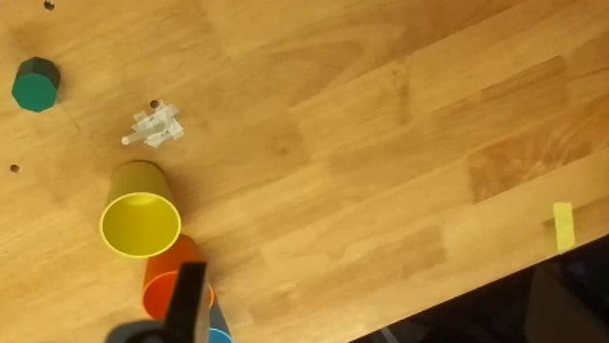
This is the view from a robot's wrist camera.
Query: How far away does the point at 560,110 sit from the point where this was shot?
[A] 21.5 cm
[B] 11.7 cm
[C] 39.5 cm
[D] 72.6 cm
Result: D
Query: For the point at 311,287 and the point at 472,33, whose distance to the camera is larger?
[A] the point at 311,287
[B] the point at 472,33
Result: A
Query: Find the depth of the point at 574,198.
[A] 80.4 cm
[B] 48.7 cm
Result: A
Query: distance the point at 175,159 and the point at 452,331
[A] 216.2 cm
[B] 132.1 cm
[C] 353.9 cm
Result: B
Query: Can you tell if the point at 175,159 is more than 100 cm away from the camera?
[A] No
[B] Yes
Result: A
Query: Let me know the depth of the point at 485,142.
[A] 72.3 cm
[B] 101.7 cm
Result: A
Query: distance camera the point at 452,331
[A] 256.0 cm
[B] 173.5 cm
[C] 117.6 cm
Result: B
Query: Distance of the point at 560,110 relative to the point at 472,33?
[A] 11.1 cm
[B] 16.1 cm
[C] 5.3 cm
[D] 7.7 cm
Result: B
